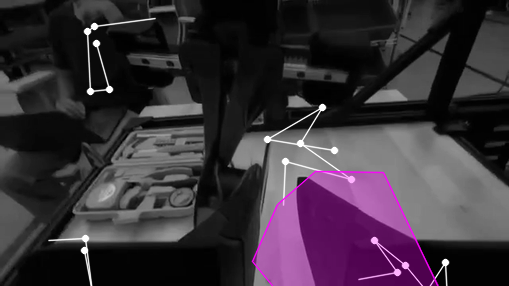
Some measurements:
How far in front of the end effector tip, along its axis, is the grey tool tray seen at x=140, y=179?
32.8 cm

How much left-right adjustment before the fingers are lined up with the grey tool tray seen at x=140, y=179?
22.6 cm left

